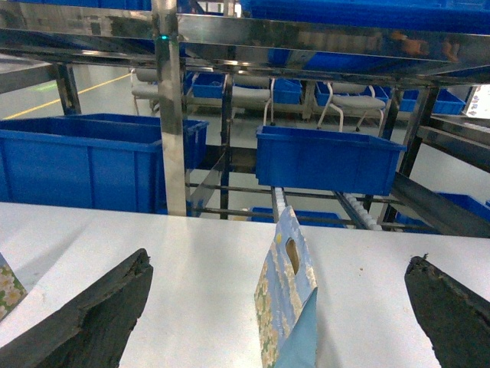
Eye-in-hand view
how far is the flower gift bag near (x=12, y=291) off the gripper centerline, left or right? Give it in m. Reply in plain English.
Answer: For the flower gift bag near (x=12, y=291): 0.320 metres left.
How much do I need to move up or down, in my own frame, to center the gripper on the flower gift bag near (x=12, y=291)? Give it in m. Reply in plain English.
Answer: You need 0.241 metres down.
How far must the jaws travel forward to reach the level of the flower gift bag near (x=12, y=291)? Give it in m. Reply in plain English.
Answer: 0.197 metres in the pointing direction.
